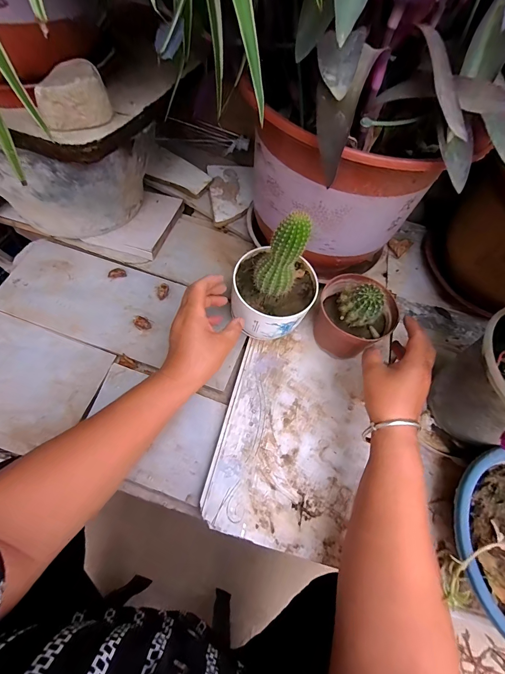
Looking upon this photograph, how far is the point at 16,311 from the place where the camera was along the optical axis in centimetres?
47.2

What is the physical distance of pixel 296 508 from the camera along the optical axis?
1.213ft

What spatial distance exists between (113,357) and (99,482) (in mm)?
204

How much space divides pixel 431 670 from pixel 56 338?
522mm

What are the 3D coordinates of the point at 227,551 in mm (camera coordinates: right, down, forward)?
(-54, 457, 681)

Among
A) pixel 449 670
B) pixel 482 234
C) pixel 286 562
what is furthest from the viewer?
pixel 286 562

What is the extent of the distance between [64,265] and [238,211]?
0.305 meters

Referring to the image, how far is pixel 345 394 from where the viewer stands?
44.7 cm

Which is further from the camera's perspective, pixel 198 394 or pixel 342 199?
pixel 198 394

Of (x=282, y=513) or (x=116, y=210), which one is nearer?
(x=282, y=513)

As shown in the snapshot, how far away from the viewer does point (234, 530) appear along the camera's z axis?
1.159 ft

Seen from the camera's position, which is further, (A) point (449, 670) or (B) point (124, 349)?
(B) point (124, 349)

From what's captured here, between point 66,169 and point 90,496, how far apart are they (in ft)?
1.165

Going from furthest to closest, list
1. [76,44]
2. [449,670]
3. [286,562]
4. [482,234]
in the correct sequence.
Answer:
1. [286,562]
2. [482,234]
3. [76,44]
4. [449,670]

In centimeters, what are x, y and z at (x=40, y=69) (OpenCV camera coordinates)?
(-21.8, -27.5, 32.9)

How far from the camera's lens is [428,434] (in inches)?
17.39

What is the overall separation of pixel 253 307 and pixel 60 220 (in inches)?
12.35

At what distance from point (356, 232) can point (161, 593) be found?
29.89 inches

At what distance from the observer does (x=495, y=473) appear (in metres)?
0.385

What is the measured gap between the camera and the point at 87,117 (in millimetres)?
320

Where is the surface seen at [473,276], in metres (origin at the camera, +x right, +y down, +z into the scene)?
(0.347, -0.094, 0.500)

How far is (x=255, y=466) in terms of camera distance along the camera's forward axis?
1.271 ft

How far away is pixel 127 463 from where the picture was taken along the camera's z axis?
0.308m
